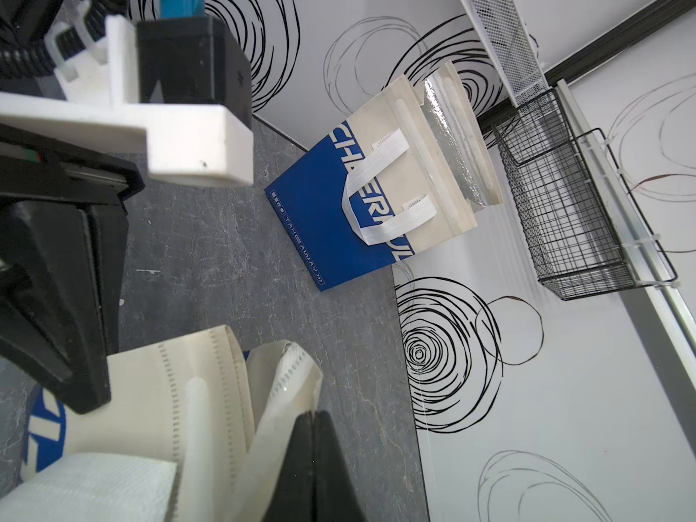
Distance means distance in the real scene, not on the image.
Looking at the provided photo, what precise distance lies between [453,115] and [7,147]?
0.45 m

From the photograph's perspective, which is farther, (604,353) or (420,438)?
(420,438)

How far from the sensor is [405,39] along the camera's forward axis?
1.759 ft

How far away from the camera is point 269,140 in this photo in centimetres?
55.0

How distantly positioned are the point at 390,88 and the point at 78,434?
392 millimetres

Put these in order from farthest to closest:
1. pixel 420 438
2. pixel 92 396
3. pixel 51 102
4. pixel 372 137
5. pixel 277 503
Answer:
1. pixel 420 438
2. pixel 372 137
3. pixel 92 396
4. pixel 51 102
5. pixel 277 503

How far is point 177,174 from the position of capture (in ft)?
0.29

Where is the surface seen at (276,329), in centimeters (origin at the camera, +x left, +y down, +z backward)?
(11.1, 9.7, -43.2)

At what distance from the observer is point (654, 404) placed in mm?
477

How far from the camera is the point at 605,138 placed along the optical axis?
0.59 m

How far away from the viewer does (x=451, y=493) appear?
601mm

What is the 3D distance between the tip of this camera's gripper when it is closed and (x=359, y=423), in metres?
0.47

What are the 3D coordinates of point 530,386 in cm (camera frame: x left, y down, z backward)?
(-32.5, 21.1, -57.4)

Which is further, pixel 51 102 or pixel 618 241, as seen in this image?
pixel 618 241

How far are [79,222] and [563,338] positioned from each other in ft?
2.21

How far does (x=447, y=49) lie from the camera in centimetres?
56.3

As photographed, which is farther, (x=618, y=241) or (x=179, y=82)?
(x=618, y=241)

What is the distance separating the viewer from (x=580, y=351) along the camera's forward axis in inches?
21.37

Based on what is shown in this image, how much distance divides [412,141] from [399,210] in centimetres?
8.2

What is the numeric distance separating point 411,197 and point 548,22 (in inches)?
16.87

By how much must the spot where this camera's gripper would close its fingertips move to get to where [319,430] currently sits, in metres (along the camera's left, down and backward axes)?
(-0.003, -0.006, 0.013)

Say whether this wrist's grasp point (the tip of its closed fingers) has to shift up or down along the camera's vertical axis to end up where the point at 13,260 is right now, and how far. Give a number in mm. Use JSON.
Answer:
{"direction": "up", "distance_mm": 50}

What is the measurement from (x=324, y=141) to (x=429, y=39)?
1.017 ft

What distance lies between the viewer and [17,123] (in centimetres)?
8.7

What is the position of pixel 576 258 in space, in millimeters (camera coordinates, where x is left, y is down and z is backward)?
(-382, -5, -547)

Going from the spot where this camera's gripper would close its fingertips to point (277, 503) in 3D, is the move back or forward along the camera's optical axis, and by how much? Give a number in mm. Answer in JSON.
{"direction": "back", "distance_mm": 36}

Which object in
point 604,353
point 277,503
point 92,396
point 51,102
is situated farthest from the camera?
point 604,353
